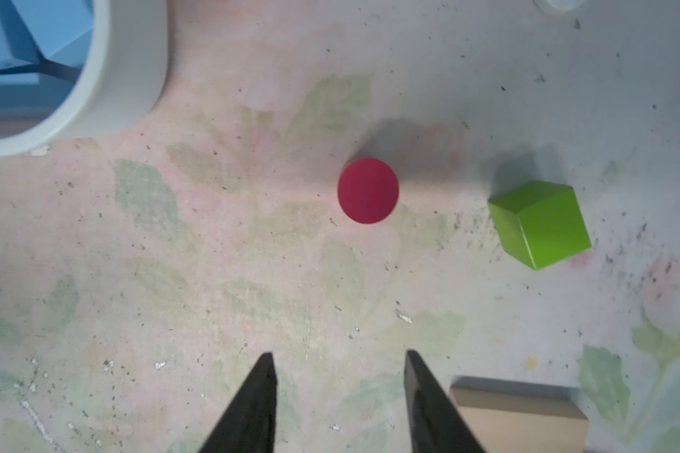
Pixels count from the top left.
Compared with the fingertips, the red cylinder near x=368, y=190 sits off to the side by 16 mm to the right.
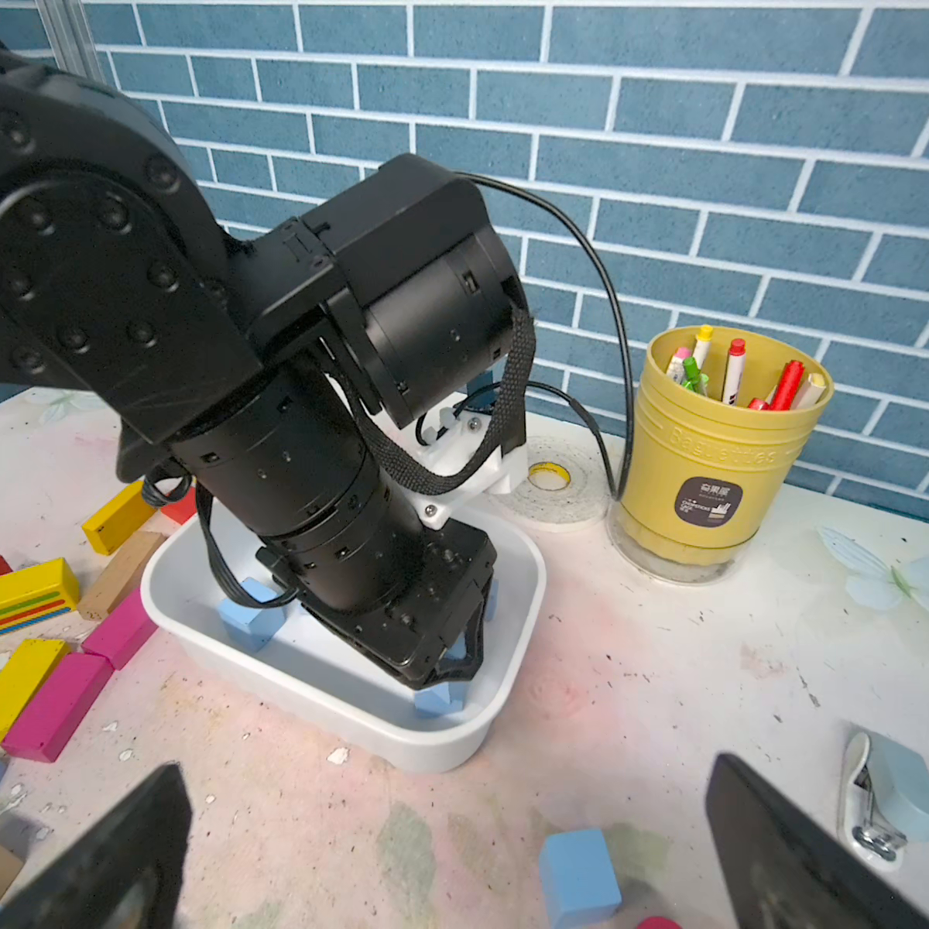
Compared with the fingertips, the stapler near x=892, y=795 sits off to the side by 232 mm to the right.
